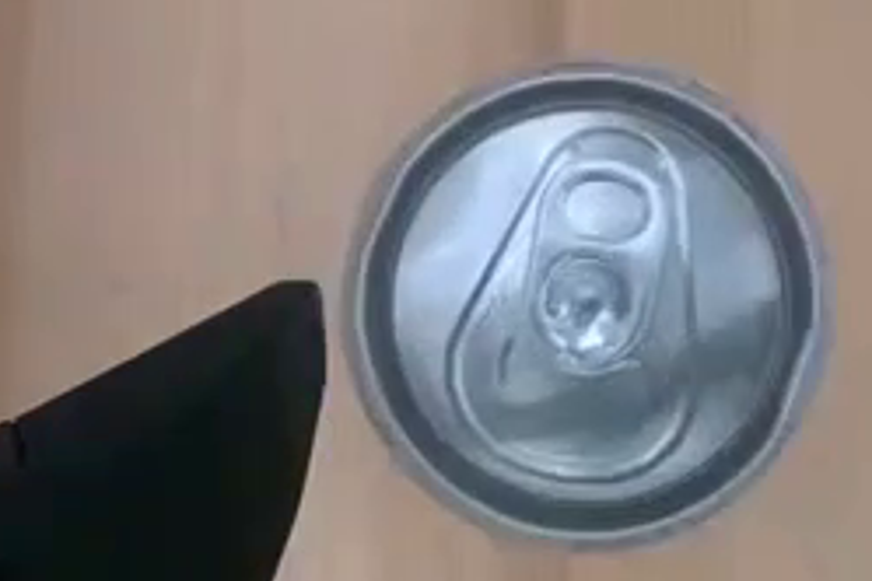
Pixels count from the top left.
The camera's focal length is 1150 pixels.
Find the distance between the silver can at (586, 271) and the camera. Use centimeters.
Roughly 13.6 centimetres from the viewpoint.
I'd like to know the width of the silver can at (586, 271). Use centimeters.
Close to 5.8 centimetres.
